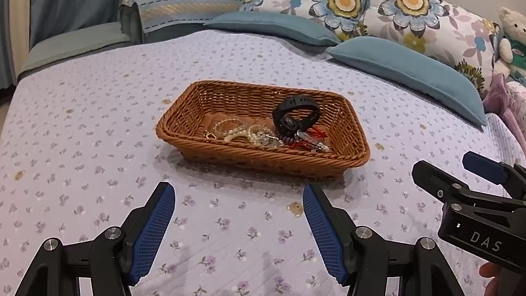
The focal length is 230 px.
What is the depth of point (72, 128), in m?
0.36
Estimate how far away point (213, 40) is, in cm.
96.5
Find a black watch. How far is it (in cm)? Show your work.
Position in the image: (286, 124)
Opposite edges: (274, 124), (316, 104)
Size in pixels = √((316 − 274)² + (124 − 104)²) = 47 px
True size ≈ 7.1 cm
Distance = focal length × true size ÷ size in pixels = 230 × 7.1 ÷ 47 = 34.7 cm
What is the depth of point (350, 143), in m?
0.31
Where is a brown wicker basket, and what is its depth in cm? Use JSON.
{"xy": [206, 102], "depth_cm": 44.1}
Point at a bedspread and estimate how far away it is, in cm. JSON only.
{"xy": [238, 279], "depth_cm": 18.4}
